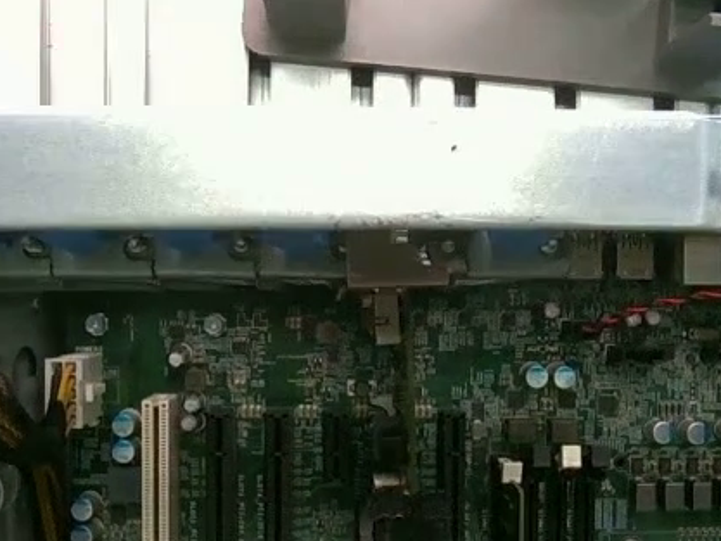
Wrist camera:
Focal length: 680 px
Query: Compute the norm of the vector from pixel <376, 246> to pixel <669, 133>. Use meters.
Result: Roughly 0.057 m
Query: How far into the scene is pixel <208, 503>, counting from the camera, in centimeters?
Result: Roughly 23.6 cm
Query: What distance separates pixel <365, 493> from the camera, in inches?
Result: Roughly 9.4 in
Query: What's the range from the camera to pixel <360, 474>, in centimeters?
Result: Roughly 23.9 cm
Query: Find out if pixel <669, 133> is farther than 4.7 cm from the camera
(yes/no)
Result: Yes
